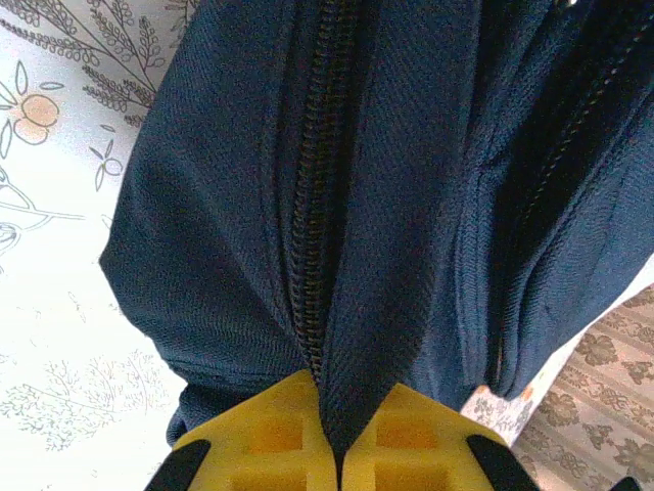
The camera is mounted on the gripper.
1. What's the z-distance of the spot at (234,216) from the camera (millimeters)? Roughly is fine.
87
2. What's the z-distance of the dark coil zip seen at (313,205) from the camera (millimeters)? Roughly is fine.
73
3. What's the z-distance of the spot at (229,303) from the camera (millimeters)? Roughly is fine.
100
